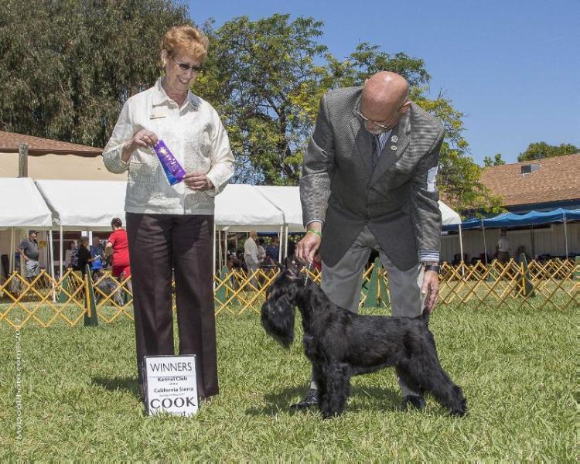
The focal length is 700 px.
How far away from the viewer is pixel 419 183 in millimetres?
3469

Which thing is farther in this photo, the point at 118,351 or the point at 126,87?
the point at 126,87

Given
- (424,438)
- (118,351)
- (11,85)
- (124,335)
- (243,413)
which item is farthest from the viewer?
(11,85)

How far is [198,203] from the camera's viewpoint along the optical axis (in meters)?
3.94

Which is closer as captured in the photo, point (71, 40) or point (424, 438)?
point (424, 438)

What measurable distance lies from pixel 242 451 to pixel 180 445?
291 millimetres

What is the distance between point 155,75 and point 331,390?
2326 centimetres

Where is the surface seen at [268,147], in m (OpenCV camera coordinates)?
(-0.83, -3.29, 27.06)

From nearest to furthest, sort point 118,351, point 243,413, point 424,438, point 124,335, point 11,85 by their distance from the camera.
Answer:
point 424,438, point 243,413, point 118,351, point 124,335, point 11,85

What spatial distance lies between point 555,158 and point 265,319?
3194cm

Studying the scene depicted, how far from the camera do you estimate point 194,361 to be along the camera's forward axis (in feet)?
12.2

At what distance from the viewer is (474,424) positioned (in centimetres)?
324

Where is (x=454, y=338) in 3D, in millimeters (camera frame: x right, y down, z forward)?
(1540, 996, 6527)

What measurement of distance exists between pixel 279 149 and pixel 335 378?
24627mm

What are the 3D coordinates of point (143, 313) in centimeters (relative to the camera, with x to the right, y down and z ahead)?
(-83, 46, 395)

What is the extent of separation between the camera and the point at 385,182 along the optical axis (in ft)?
11.3

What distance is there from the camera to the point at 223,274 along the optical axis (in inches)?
503

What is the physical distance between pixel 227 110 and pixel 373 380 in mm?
23585

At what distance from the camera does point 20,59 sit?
79.3ft

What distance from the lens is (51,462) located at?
2840 millimetres

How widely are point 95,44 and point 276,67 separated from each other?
704 cm

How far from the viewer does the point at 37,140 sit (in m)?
22.6

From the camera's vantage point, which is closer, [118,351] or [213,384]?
[213,384]
